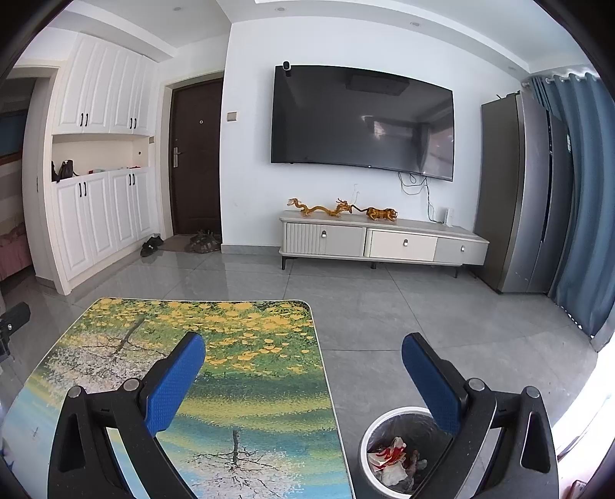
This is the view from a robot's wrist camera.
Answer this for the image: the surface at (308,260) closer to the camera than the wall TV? no
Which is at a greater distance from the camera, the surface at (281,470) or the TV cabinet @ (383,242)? TV cabinet @ (383,242)
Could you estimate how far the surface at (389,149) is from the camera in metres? 1.65
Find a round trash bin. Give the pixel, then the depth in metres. (399,422), 0.45 metres
